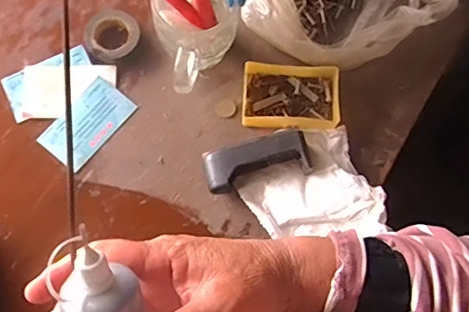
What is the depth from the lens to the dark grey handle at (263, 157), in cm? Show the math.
Edge pixels: (205, 175), (308, 146)
Real size across the line of sight ≈ 9.9 cm
Size in the image = √((308 − 205)² + (175 − 146)²) = 107 px
Focal length ≈ 490 px
Depth = focal length × real size ÷ size in the image = 490 × 9.9 ÷ 107 = 45.3 cm
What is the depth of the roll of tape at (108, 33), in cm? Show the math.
Edge pixels: (83, 35), (140, 35)
Real size across the line of sight ≈ 5.9 cm
Size in the image = 140 − 83 = 57 px
Depth = focal length × real size ÷ size in the image = 490 × 5.9 ÷ 57 = 50.7 cm
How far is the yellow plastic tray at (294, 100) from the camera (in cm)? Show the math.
Edge pixels: (242, 95), (339, 95)
Real size across the line of sight ≈ 9.7 cm
Size in the image = 339 − 242 = 97 px
Depth = focal length × real size ÷ size in the image = 490 × 9.7 ÷ 97 = 49.0 cm
